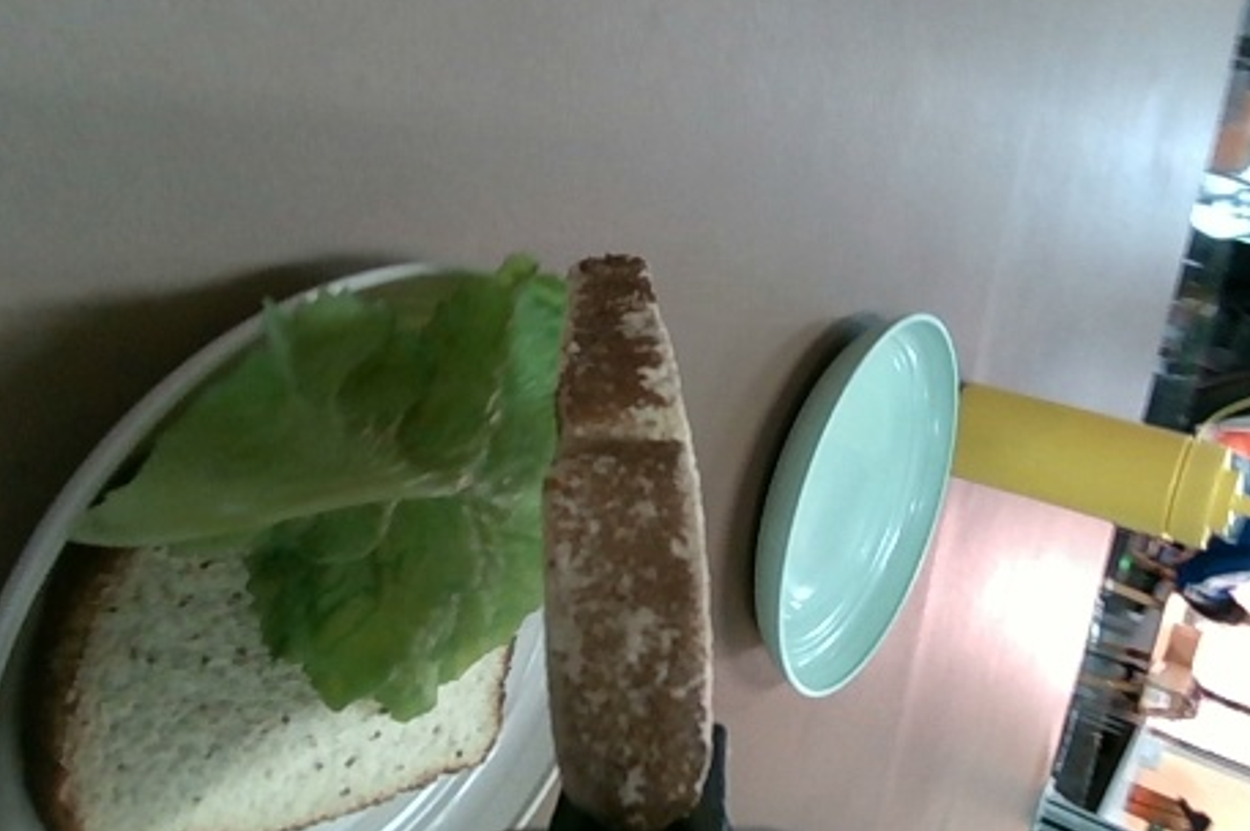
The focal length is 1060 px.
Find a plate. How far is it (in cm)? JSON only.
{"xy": [860, 482], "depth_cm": 58.5}
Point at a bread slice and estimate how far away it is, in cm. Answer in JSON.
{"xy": [173, 731], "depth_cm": 22.9}
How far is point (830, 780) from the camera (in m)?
0.679
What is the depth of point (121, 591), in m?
0.210
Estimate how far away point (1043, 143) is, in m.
0.751
